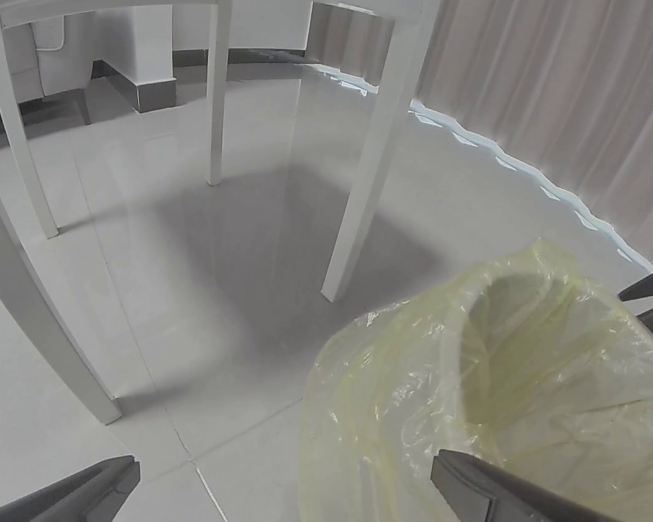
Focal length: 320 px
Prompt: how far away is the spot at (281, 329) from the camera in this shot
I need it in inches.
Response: 16.2 inches

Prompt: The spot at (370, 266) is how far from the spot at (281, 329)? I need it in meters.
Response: 0.207 meters

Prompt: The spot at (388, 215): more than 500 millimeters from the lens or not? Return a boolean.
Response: true

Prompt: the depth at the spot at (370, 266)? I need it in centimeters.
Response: 54.8 centimeters

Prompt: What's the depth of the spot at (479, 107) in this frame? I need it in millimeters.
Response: 1315 millimeters

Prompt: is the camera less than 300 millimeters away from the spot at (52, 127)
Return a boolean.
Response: false

